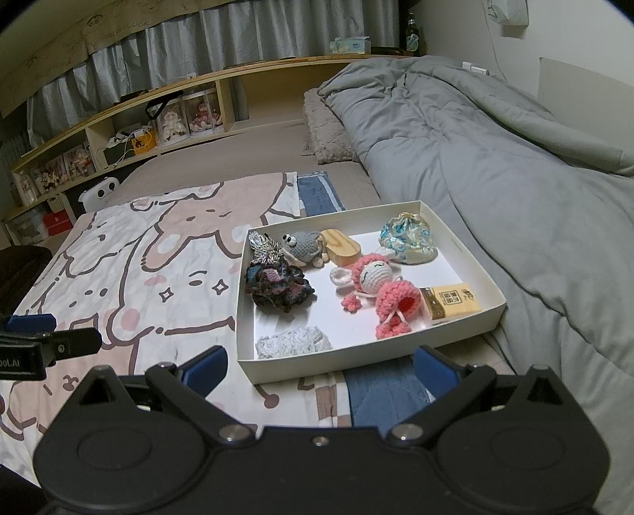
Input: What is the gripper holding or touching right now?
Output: Nothing; it is empty.
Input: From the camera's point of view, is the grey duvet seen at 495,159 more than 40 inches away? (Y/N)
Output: N
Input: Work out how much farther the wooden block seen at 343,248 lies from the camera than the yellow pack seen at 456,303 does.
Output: By about 4.6 inches.
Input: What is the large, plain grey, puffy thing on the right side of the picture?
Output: It is a grey duvet lying on the bed.
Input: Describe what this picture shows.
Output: A shallow white box of small crocheted and fabric items sits on a bed with a cartoon-print blanket and a grey duvet, with a curved wooden shelf behind and a black gripper in the foreground.
